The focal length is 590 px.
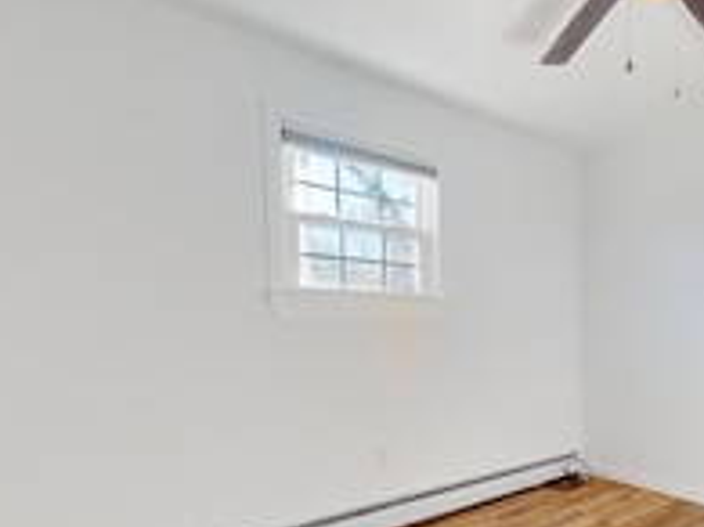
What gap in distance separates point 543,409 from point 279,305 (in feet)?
5.28

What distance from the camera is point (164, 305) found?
2658 mm

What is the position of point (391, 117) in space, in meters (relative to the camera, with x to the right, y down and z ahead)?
(0.31, -0.67, 3.12)

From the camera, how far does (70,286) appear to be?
2549mm

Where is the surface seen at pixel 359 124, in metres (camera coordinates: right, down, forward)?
(0.16, -0.61, 3.05)

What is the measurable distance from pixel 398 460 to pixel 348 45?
6.13 ft

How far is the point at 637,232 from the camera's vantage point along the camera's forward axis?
312 centimetres

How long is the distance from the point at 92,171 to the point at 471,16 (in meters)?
1.43

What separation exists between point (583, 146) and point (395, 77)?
1227 millimetres

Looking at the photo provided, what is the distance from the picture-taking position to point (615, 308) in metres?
3.24

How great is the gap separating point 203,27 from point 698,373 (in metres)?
2.65

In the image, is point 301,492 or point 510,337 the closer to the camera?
point 301,492

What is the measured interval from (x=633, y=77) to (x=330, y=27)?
130 centimetres

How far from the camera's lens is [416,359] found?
3058mm

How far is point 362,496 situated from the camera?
2866 millimetres

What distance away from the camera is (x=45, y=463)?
2.45m

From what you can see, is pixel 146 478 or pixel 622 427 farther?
pixel 622 427

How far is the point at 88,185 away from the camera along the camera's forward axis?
260cm

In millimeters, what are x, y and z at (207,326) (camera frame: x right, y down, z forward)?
(-428, 283, 2709)

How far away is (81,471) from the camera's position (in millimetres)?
2481
